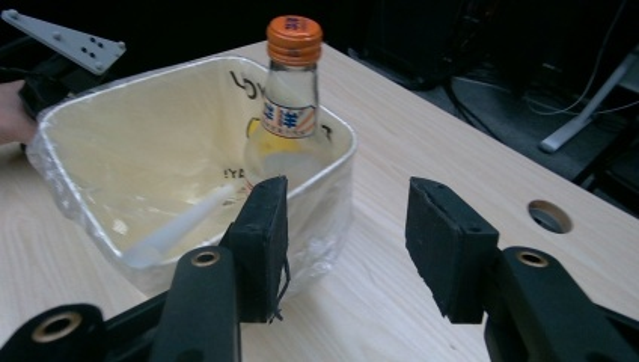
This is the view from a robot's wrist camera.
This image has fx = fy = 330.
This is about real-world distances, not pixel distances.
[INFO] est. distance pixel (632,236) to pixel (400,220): 27.0 cm.
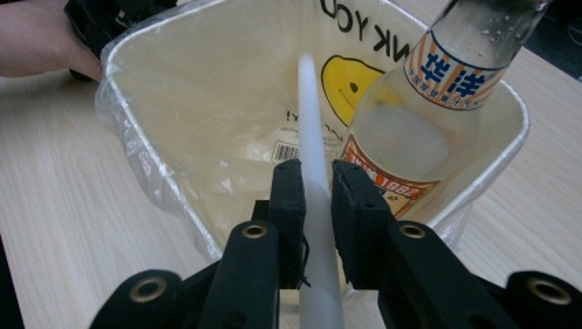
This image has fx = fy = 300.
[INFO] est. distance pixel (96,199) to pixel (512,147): 29.2 cm.
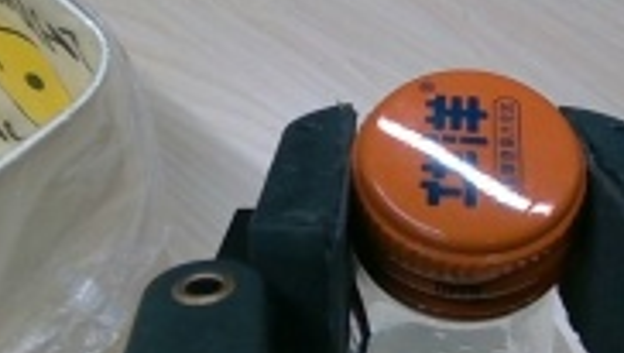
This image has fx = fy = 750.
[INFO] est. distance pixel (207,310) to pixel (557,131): 4.6 cm.
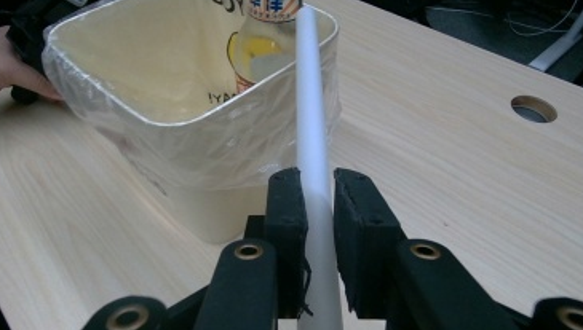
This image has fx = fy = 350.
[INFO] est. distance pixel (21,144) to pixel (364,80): 39.8 cm.
